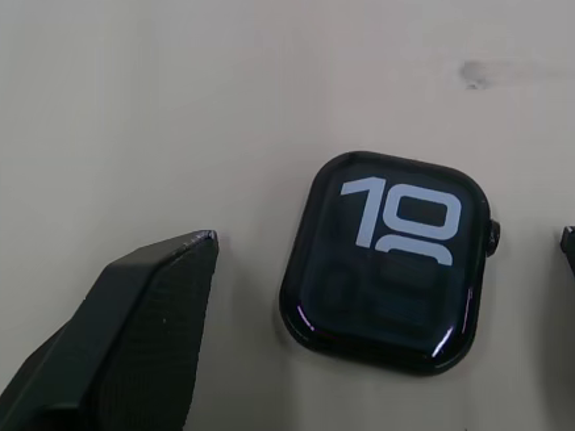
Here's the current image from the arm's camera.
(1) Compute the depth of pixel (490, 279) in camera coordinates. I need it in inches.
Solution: 3.9 in
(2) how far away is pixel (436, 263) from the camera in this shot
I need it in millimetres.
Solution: 95 mm
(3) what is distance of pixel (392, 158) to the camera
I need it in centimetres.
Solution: 10.4 cm
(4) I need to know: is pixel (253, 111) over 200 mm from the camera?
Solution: nope
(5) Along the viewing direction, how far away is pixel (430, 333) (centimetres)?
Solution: 9.1 cm
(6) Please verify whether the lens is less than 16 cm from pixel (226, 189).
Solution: yep
